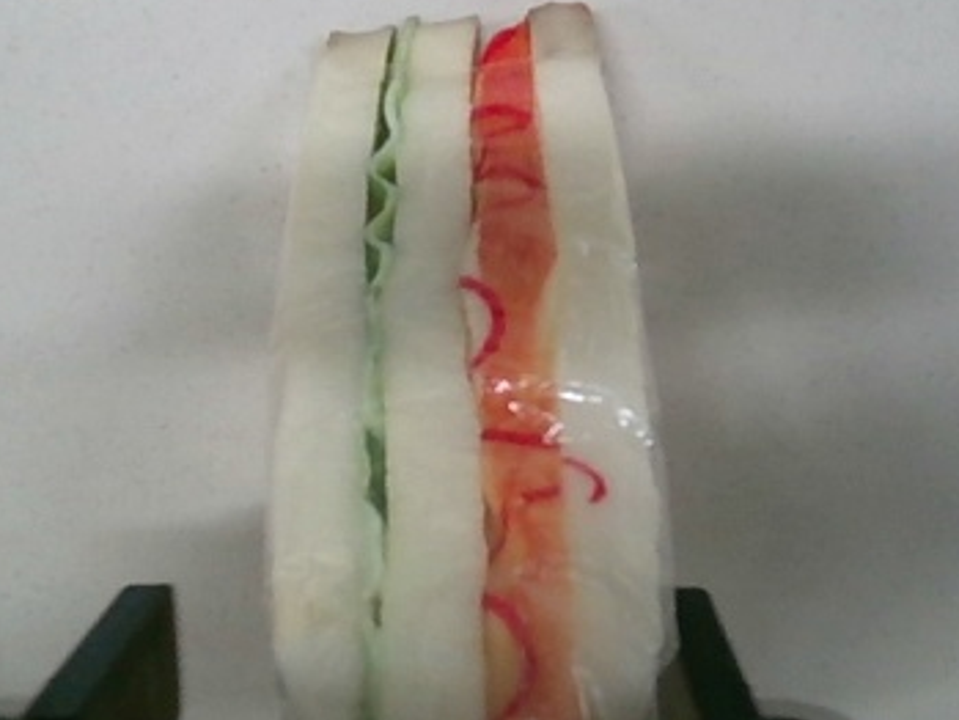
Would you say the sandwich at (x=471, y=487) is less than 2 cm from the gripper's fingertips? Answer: no
